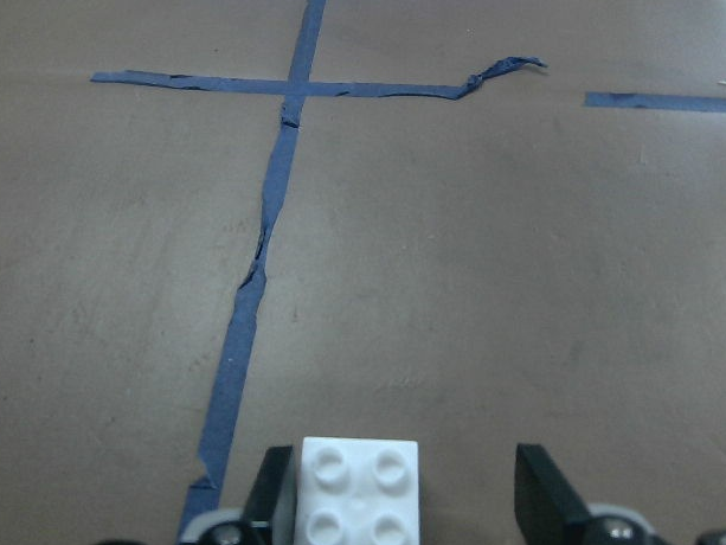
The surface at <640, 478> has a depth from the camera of 6.5 inches.
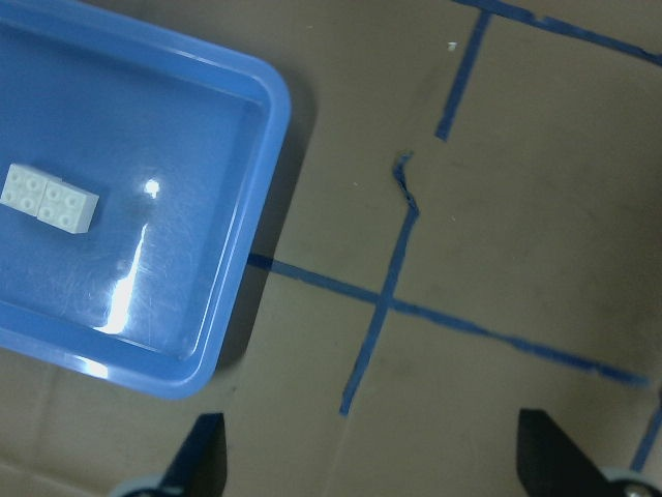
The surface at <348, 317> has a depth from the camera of 15.1 inches.
